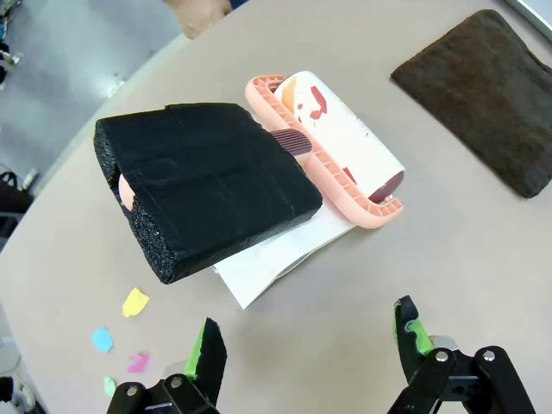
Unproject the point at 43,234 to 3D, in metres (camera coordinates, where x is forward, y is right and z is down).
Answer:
(0.314, -0.290, 0.028)

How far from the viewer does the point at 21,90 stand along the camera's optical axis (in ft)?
3.179

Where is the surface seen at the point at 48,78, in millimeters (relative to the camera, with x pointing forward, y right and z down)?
(1036, -1007, -590)

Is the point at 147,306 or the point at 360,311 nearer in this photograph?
the point at 360,311

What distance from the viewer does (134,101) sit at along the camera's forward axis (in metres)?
0.312

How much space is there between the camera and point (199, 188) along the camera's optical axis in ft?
0.412

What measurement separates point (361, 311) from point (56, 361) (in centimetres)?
35.6

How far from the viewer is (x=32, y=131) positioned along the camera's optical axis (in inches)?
45.90

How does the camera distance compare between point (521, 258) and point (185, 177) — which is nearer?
point (185, 177)

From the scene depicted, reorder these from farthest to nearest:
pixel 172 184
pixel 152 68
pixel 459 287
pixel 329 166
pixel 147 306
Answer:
pixel 152 68 > pixel 147 306 > pixel 459 287 > pixel 329 166 > pixel 172 184

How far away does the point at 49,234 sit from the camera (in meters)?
0.312

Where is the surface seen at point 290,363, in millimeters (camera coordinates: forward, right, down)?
(235, 11, 124)

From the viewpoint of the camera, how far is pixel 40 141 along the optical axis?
1.248m

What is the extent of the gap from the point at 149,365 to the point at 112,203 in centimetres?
16.8

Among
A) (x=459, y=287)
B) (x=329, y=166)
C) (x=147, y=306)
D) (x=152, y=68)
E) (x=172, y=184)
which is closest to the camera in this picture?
(x=172, y=184)

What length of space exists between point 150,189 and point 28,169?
69.35 inches

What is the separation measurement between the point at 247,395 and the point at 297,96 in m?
0.242

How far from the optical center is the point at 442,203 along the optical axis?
22.9 centimetres

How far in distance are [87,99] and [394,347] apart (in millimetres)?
1621

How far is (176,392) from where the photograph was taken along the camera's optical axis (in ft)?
0.255

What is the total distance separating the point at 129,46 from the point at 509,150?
1.526 m

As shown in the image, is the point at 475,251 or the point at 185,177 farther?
the point at 475,251

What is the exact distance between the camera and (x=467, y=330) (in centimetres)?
20.8
